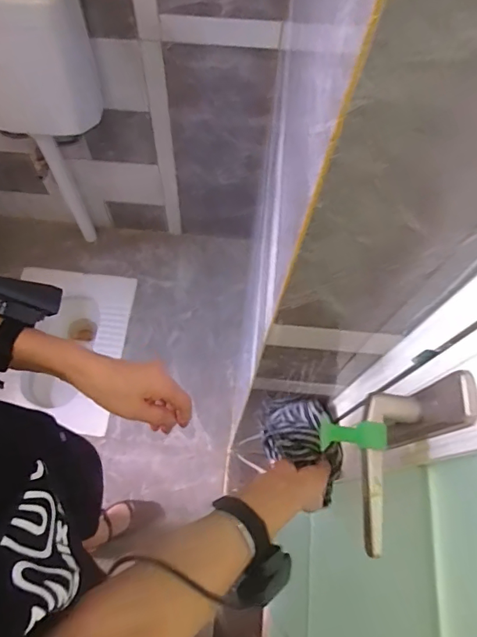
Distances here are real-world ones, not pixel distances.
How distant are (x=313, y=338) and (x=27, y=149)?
1.201 meters

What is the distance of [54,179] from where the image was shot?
4.708 ft

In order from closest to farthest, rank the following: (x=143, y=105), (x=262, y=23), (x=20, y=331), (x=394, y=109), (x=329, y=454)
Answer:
1. (x=394, y=109)
2. (x=20, y=331)
3. (x=329, y=454)
4. (x=262, y=23)
5. (x=143, y=105)

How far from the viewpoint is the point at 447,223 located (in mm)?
272

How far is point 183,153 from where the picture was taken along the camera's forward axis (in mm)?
1234

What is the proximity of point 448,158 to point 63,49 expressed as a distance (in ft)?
3.103

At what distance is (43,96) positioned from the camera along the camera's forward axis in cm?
95.9

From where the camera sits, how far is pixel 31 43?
860 millimetres

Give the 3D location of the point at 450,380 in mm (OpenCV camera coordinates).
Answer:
(146, 42, 334)

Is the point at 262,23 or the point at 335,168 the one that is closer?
the point at 335,168

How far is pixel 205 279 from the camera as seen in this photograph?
157.8 centimetres

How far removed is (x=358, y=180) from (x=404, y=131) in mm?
36

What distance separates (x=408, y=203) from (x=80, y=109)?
38.76 inches

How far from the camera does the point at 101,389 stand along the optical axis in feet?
1.486

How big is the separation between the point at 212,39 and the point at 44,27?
33.5 centimetres

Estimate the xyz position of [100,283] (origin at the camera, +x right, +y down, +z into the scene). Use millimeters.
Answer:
(-503, -129, 1612)

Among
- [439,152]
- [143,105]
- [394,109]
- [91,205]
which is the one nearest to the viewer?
[394,109]

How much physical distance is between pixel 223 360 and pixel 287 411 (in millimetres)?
835

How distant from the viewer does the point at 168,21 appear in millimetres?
888

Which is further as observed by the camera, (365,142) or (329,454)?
(329,454)

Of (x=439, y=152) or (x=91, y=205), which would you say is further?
(x=91, y=205)

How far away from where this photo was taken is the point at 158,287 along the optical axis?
155.2cm

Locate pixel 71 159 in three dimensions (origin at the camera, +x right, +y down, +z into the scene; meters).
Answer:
(-0.532, -0.503, 1.380)
